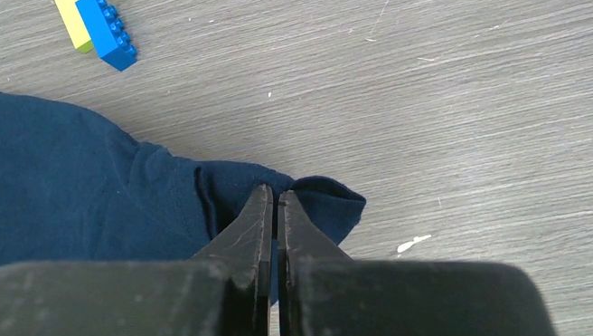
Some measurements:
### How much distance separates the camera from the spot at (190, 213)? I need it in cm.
Seen from the camera, the spot at (190, 213) lies at a depth of 24.0 centimeters.

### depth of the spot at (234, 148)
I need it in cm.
The z-distance from the camera to the spot at (234, 148) is 32.7 centimeters.

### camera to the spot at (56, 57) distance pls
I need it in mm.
Seen from the camera, the spot at (56, 57) lies at a depth of 368 millimeters.

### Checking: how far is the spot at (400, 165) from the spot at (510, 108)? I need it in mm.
The direct distance between the spot at (400, 165) and the spot at (510, 108) works out to 94 millimeters.

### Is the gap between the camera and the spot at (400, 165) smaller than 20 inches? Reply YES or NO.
YES

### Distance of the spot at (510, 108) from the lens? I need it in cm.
From where the picture was taken, the spot at (510, 108) is about 30.0 centimeters away.

